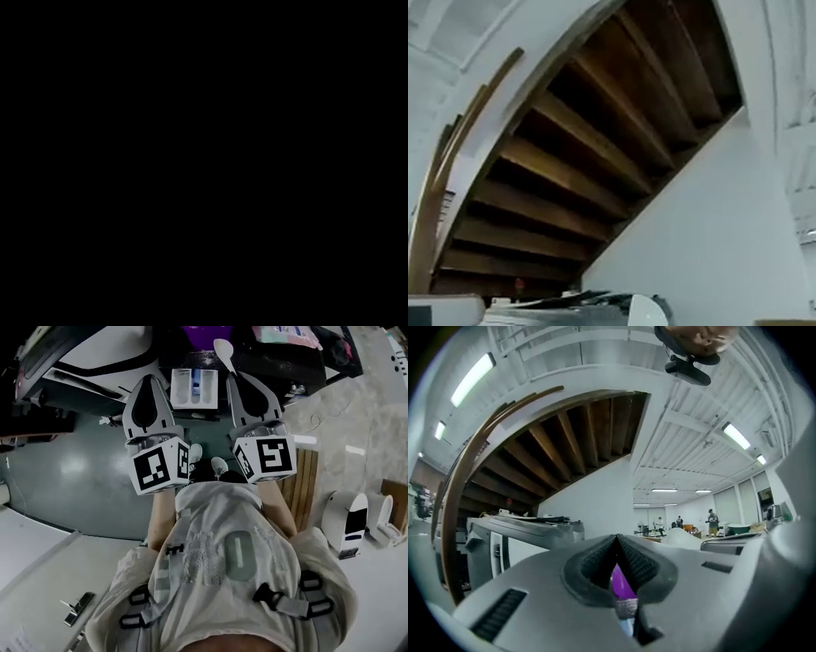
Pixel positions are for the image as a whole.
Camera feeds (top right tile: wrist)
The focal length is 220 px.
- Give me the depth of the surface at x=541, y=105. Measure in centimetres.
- About 109.0 centimetres
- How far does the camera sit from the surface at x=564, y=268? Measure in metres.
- About 1.920 metres
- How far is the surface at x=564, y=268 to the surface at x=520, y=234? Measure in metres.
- About 0.690 metres
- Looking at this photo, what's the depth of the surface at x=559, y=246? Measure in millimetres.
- About 1710 millimetres
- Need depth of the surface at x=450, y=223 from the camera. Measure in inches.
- About 42.1 inches
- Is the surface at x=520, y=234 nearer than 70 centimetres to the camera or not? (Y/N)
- N
